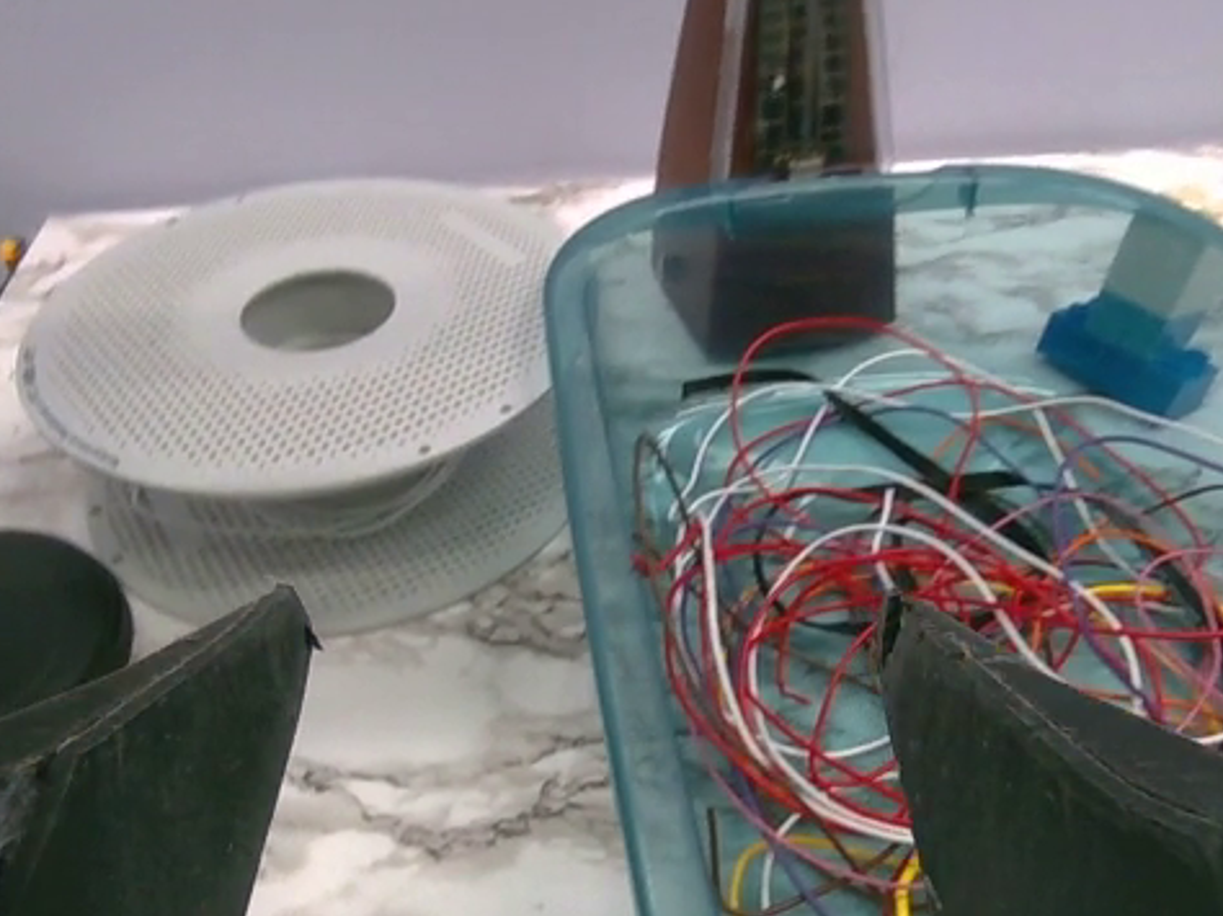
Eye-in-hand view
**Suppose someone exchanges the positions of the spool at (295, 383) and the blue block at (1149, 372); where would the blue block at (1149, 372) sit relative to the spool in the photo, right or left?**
Left

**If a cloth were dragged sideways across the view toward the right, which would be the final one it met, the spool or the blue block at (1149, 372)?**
The blue block

